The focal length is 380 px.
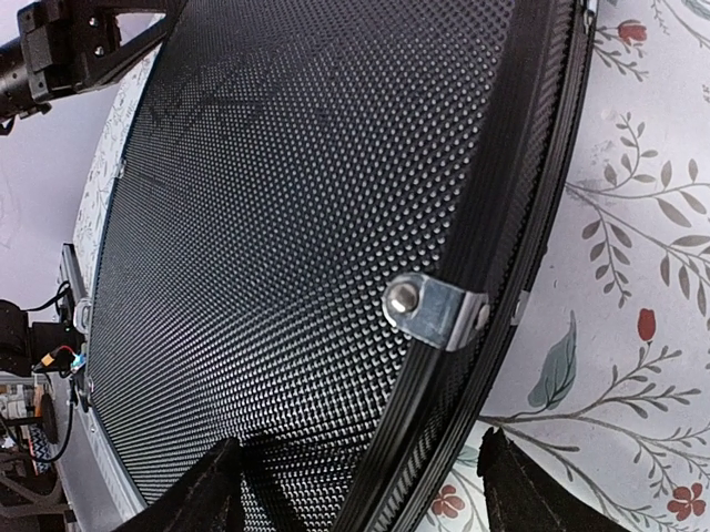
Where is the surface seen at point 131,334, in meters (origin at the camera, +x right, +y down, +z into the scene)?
(-0.106, 0.033, 0.154)

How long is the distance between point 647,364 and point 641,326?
12 millimetres

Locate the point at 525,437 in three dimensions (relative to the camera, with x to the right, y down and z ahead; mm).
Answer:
(55, 57, 107)

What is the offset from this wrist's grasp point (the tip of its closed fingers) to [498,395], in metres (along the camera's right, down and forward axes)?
(0.046, -0.009, 0.021)

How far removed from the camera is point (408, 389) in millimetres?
73

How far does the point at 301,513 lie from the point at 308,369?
0.136ft

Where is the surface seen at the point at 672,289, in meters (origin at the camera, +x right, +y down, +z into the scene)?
(0.094, 0.008, 0.085)

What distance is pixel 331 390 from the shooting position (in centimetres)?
8.3

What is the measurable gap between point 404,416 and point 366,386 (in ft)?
0.035

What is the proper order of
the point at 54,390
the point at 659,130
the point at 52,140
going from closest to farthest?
1. the point at 659,130
2. the point at 52,140
3. the point at 54,390

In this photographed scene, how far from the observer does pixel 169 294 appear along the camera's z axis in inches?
5.27

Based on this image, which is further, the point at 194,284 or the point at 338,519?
the point at 194,284

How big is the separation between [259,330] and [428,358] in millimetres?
50

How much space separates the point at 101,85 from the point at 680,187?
304 millimetres

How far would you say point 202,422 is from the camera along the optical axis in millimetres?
114

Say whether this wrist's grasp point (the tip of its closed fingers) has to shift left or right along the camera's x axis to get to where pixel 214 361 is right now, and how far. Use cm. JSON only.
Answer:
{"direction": "left", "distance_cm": 4.6}

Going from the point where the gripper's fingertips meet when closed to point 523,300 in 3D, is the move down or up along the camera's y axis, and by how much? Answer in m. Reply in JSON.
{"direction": "up", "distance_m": 0.040}

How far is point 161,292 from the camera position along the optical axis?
0.452 feet

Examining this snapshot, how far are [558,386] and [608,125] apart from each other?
8.6 centimetres

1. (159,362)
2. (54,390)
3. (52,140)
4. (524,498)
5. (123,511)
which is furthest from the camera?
(54,390)

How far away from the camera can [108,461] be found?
12.90 inches

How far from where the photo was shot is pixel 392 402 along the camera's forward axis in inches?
2.92

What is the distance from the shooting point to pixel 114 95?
0.475 m

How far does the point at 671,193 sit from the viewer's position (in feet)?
0.285

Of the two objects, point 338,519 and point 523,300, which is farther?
point 523,300

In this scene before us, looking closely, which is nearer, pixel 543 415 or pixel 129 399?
pixel 543 415

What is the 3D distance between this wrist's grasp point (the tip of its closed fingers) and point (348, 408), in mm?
24
